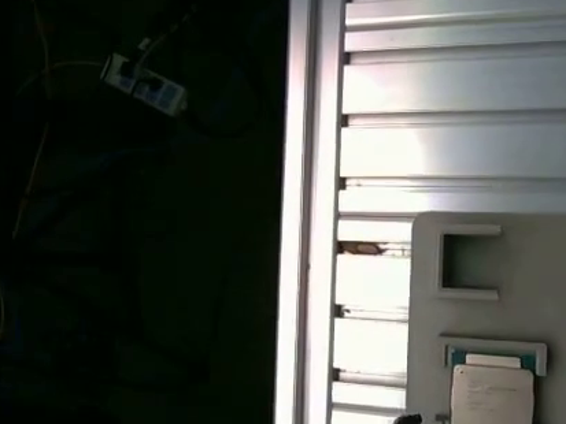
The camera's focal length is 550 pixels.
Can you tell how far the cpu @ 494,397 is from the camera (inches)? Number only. 11.1
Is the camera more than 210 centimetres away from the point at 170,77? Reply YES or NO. NO
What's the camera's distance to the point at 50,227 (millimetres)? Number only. 1380
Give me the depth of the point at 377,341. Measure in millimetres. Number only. 326
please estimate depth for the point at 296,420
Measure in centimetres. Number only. 33.6
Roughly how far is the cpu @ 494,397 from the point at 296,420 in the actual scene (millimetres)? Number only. 122
